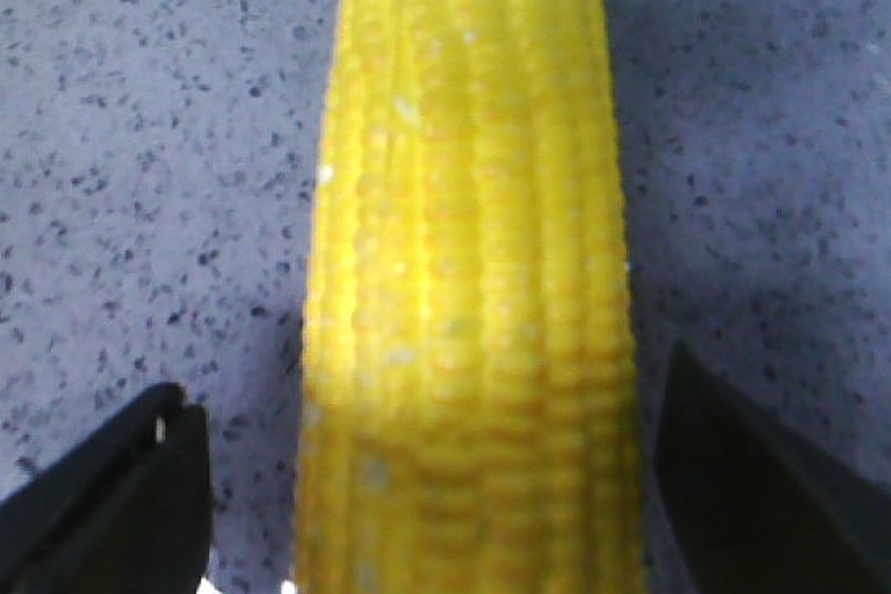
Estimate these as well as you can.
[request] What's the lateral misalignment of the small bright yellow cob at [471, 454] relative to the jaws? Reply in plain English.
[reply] The sideways correction needed to align the end effector with the small bright yellow cob is 0.5 cm right.
